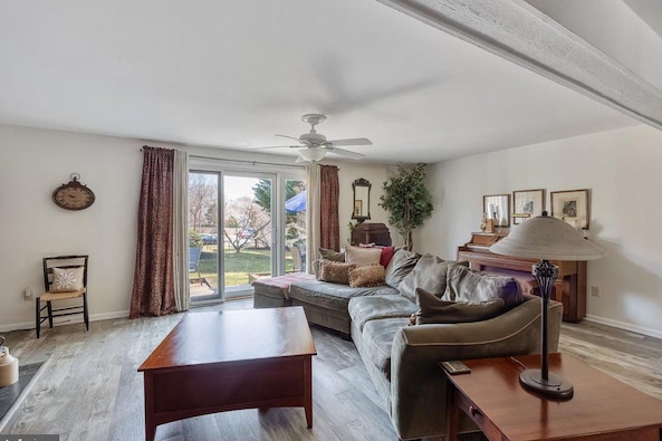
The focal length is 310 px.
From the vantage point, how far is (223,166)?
480 centimetres

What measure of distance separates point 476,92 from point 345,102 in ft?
3.62

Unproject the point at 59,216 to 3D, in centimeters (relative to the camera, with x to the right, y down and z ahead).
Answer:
(-333, -5, 387)

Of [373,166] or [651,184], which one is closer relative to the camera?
[651,184]

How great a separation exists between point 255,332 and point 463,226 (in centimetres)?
443

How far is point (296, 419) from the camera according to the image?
201 cm

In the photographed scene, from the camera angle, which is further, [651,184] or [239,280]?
[239,280]

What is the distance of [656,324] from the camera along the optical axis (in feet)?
10.7

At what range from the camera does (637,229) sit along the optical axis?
3391mm

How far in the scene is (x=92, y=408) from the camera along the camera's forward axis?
2155 mm

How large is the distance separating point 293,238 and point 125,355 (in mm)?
2928

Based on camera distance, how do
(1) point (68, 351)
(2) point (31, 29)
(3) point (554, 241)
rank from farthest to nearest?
(1) point (68, 351) > (2) point (31, 29) > (3) point (554, 241)

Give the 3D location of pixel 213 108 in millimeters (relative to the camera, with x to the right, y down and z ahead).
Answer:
(-1124, -1075, 2991)

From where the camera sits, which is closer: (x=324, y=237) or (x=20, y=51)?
(x=20, y=51)

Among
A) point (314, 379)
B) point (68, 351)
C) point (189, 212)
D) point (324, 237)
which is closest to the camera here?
point (314, 379)

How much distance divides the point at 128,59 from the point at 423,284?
291 cm

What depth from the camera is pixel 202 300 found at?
4702 mm

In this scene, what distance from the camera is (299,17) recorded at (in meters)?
1.61

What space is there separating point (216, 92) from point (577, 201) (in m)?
4.44

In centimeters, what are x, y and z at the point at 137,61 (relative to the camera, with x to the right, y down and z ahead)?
(-130, -107, 211)

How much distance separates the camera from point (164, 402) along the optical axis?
5.88ft

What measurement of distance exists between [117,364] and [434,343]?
2.81m

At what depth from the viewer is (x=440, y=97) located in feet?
8.70
